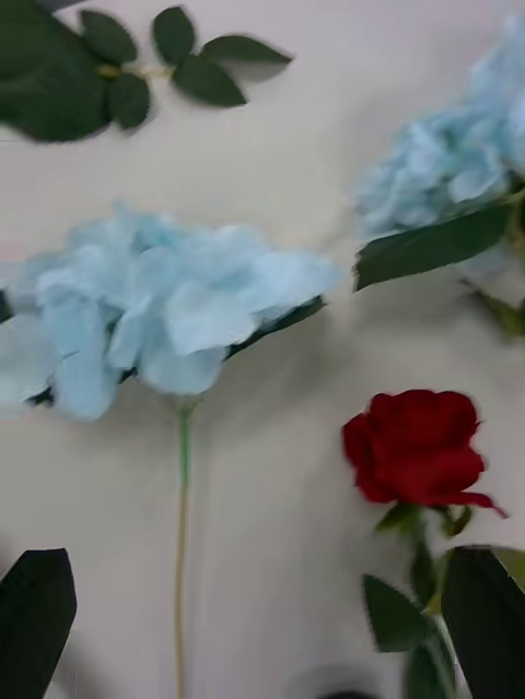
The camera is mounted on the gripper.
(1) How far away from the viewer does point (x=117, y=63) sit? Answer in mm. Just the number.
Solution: 301
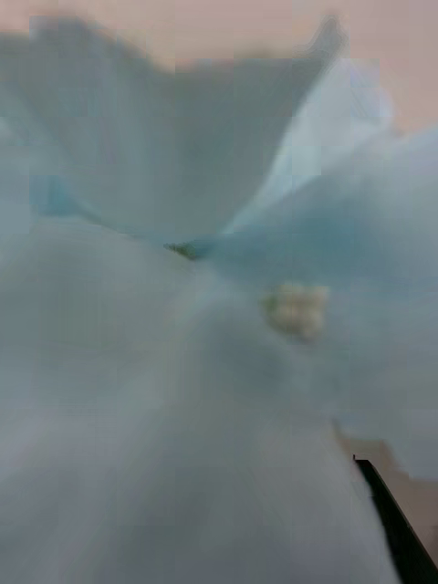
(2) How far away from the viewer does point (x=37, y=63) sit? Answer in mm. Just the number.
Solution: 149
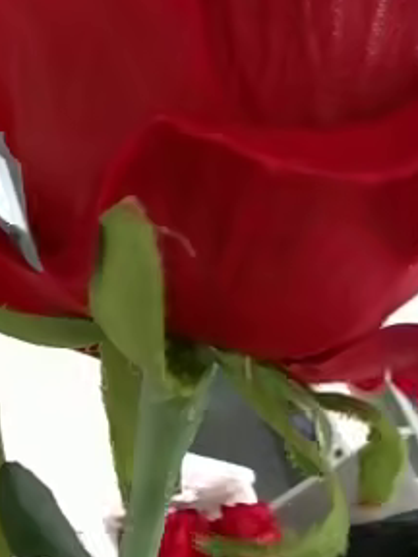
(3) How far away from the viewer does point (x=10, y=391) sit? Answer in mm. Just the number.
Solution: 739
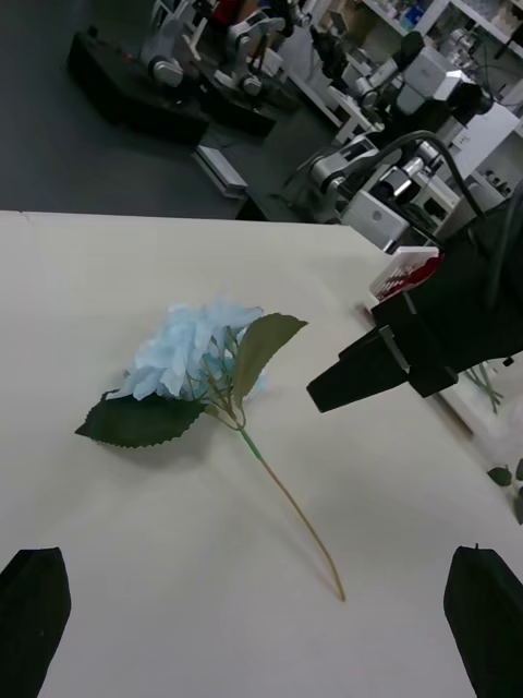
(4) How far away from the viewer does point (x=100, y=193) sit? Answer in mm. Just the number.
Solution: 1941
